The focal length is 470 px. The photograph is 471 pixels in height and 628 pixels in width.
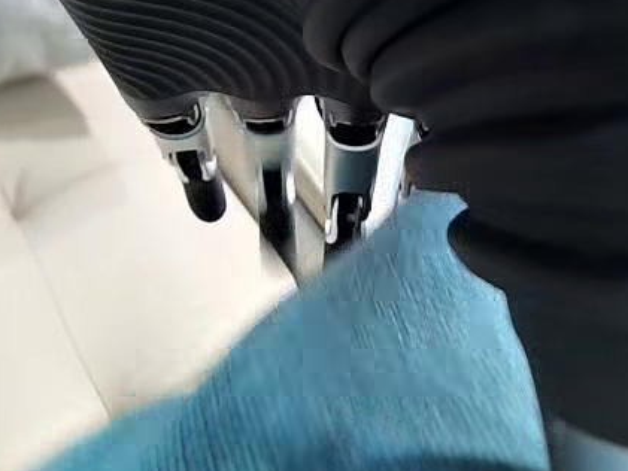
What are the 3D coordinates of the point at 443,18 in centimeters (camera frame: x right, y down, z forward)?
(1.5, -2.5, 5.9)

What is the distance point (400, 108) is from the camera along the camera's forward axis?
2.87 inches

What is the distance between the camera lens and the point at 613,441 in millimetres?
63

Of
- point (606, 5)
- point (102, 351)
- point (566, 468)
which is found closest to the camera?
point (606, 5)

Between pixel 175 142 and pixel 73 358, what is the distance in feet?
1.056

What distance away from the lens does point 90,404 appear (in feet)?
1.248

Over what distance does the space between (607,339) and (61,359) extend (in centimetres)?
43.7

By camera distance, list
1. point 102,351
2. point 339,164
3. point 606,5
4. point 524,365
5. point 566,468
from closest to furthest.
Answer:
point 606,5 < point 566,468 < point 524,365 < point 339,164 < point 102,351

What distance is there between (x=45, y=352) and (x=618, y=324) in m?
0.447

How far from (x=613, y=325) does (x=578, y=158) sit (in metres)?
0.022

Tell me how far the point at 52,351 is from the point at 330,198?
1.115 feet

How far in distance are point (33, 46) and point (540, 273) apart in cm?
55.9

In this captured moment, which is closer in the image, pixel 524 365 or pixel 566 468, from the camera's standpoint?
pixel 566 468

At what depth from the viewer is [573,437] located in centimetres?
6.9

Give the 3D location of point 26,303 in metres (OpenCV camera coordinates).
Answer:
(-0.256, 0.062, 0.426)

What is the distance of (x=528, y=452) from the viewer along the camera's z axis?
0.335ft

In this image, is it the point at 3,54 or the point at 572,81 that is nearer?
the point at 572,81

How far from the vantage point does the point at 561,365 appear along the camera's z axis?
0.214 feet

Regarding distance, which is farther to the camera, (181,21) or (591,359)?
(181,21)

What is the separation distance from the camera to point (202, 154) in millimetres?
171

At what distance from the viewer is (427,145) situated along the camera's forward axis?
7.1 cm

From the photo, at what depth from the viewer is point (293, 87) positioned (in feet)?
0.363

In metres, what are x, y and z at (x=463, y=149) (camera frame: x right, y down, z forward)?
(0.020, -0.011, 0.065)
